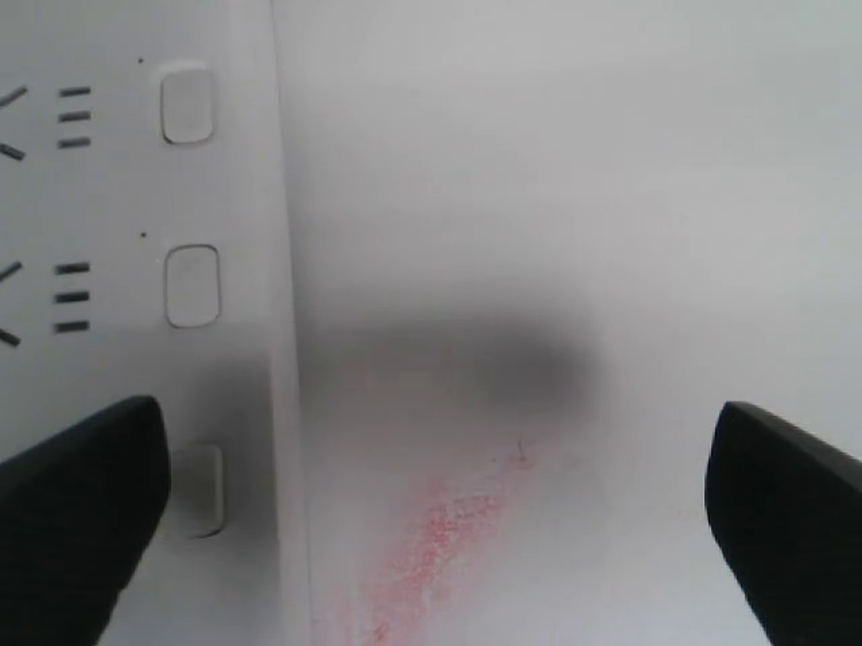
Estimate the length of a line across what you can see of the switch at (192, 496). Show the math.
Physical span ≈ 1.8 cm
Endpoints: (192, 444), (192, 539)
Span in pixels = 539 - 444 = 95 px
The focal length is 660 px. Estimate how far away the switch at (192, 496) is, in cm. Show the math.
Depth = focal length × physical span / span in pixels = 660 × 1.8 / 95 = 12.5 cm
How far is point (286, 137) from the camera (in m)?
0.178
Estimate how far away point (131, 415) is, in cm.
10.8
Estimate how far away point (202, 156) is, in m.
0.148
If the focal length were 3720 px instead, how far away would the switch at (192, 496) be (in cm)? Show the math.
Depth = focal length × physical span / span in pixels = 3720 × 1.8 / 95 = 70.5 cm
